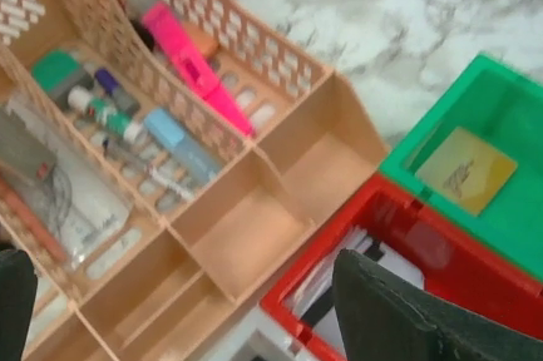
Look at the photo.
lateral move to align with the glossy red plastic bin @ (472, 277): 7.4 inches to the right.
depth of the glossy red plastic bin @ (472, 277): 14.4 inches.
